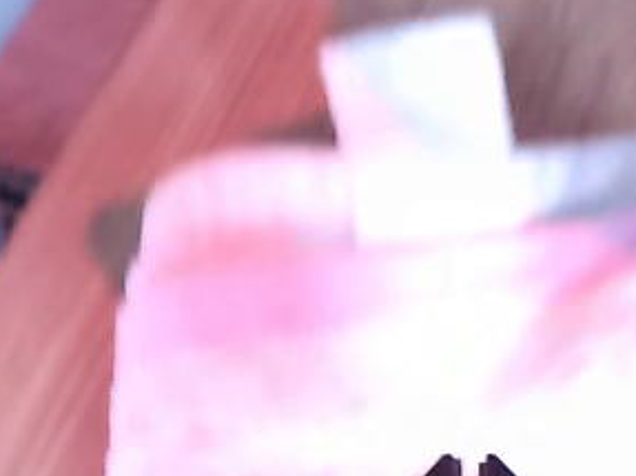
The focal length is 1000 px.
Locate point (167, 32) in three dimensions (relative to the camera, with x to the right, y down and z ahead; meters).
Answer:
(-0.033, -0.046, 0.234)

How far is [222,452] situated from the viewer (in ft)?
0.618

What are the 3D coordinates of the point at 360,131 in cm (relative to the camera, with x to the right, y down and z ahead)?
(0.9, -2.3, 22.1)

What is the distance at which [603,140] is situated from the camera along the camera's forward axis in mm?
221

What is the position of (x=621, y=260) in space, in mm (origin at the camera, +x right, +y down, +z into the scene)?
(63, 5, 204)

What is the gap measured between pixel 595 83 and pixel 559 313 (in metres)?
0.061

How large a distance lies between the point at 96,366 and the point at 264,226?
4.3cm

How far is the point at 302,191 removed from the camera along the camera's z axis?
214 millimetres

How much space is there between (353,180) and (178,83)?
45 millimetres

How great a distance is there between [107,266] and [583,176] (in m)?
0.102

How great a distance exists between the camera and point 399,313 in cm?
20.1

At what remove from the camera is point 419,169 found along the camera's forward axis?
8.51 inches

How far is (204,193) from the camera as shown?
0.702 ft

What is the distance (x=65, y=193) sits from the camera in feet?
0.706

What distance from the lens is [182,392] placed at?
0.194 metres

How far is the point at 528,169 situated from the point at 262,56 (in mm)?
65

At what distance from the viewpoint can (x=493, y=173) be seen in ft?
0.709

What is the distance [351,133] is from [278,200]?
23mm
